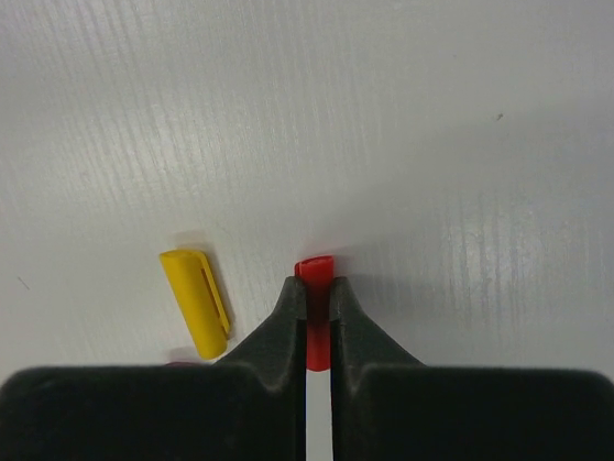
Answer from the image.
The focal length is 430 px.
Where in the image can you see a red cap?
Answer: column 316, row 270
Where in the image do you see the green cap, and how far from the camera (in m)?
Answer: not in this picture
